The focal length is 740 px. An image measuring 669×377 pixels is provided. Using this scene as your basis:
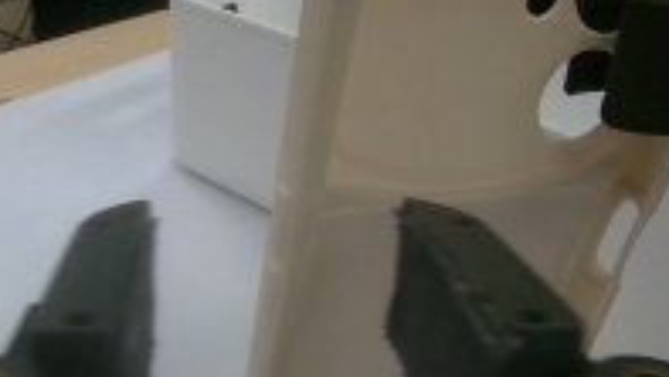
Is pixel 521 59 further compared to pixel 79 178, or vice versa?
pixel 79 178

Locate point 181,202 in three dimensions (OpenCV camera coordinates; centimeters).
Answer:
(-7.5, 0.7, 35.1)

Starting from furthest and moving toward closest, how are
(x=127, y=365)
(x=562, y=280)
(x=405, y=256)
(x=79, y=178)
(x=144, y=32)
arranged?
(x=144, y=32)
(x=79, y=178)
(x=562, y=280)
(x=405, y=256)
(x=127, y=365)

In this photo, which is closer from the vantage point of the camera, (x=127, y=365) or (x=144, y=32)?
(x=127, y=365)

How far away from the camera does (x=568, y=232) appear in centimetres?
16.0

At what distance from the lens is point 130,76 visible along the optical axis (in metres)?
0.459

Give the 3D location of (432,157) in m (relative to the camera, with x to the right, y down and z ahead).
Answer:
(0.016, -0.005, 0.134)

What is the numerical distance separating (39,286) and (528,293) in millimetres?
243

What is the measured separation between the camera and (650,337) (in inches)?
10.94

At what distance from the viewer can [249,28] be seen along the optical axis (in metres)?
0.307

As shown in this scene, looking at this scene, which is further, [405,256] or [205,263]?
[205,263]

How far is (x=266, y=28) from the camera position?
0.302m

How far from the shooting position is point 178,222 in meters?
0.336

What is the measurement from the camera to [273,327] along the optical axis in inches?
4.92

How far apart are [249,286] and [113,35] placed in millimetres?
333

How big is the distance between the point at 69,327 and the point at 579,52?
101mm

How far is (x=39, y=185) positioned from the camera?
0.340m

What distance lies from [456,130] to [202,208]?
233 millimetres

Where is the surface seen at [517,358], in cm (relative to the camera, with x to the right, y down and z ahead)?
(1.7, 1.6, 7.4)

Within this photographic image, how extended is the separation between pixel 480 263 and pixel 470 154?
53mm

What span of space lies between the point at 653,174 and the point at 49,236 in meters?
0.243

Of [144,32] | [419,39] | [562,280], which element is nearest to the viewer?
[419,39]

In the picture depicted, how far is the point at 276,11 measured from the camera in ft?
1.313
